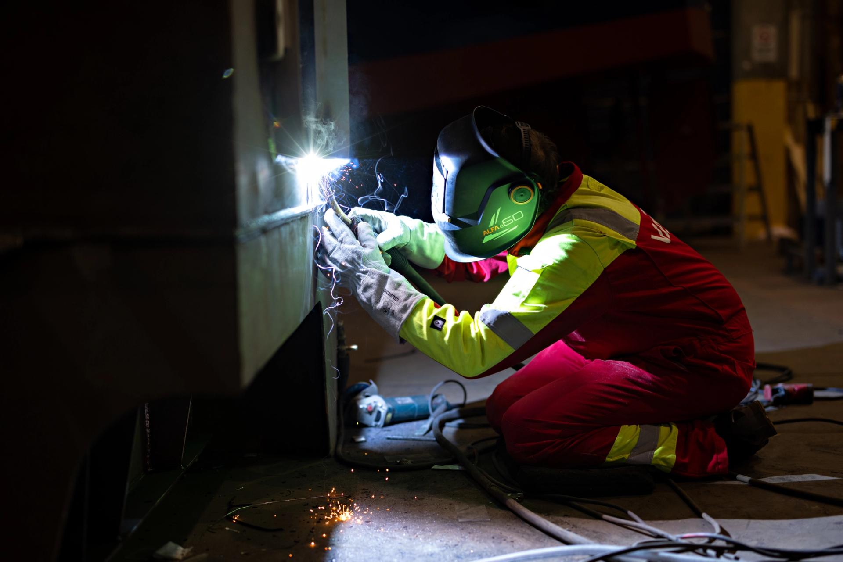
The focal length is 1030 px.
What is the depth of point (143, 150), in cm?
168.0
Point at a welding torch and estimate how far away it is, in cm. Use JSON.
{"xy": [395, 259], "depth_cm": 244.6}
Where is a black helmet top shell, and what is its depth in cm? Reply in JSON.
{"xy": [480, 190], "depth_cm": 219.6}
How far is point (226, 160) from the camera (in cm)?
166.2
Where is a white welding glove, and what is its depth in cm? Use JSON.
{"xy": [367, 273], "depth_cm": 222.7}
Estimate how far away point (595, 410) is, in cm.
230.4
